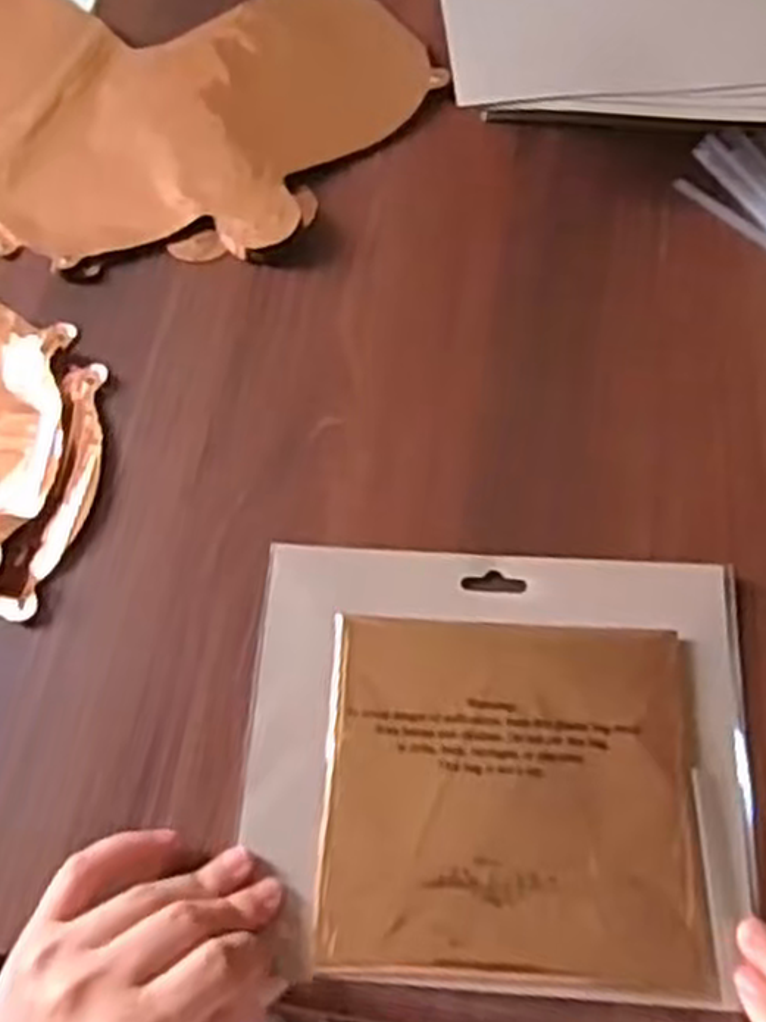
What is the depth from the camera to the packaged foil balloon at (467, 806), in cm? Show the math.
Opposite edges: (242, 778), (752, 778)
Actual size parallel to the image plane ≈ 20.2 cm
Size in the image = 752 − 242 = 510 px
Focal length ≈ 1070 px
Depth = focal length × actual size ÷ size in the image = 1070 × 20.2 ÷ 510 = 42.4 cm
